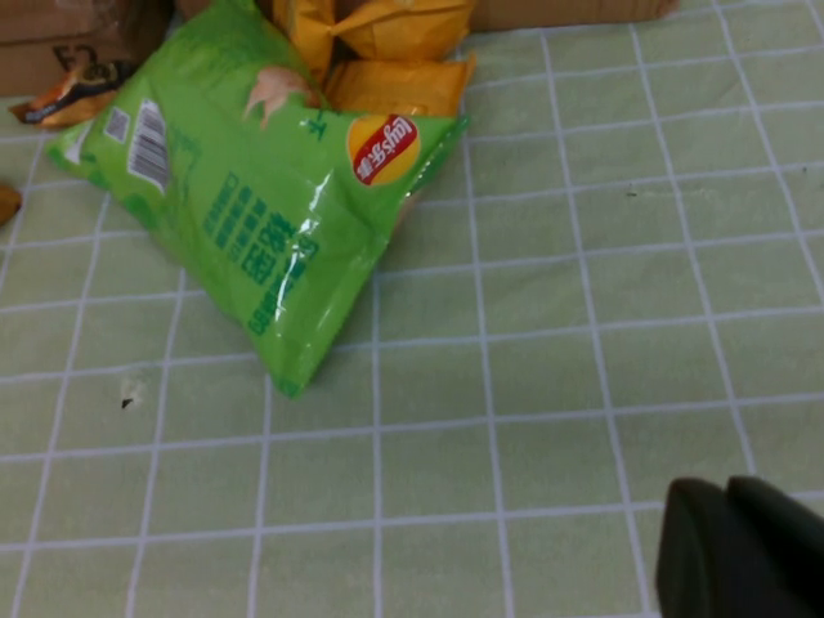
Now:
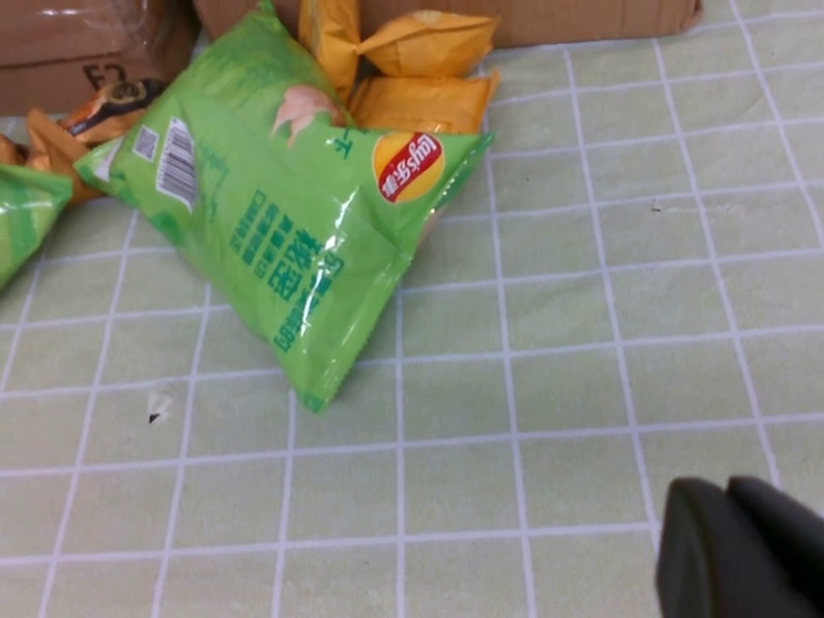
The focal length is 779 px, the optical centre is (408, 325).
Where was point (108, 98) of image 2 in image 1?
[79, 79]
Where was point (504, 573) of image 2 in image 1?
[480, 556]
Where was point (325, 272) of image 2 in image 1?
[299, 255]
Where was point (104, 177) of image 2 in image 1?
[75, 159]
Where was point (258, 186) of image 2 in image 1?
[230, 168]
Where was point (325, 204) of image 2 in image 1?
[298, 186]
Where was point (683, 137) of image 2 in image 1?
[659, 122]
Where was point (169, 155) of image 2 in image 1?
[140, 137]
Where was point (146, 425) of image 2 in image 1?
[119, 410]
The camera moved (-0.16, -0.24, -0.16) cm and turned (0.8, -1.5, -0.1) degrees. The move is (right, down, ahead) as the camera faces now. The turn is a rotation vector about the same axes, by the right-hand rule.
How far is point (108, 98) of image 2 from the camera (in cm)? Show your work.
Same point in image 1: (79, 79)
Lens distortion: small
Without the rotation = (79, 79) rotated by (-0.8, 1.5, 0.1) degrees = (105, 93)
Parallax in y = 93 - 98 = -5 px, too small to triangulate
Estimated depth: about 43.3 cm
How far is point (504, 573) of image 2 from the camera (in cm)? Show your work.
Same point in image 1: (480, 556)
Lens distortion: small
Without the rotation = (480, 556) rotated by (-0.8, 1.5, 0.1) degrees = (501, 569)
Parallax in y = 569 - 573 = -4 px, too small to triangulate
Estimated depth: about 29.8 cm
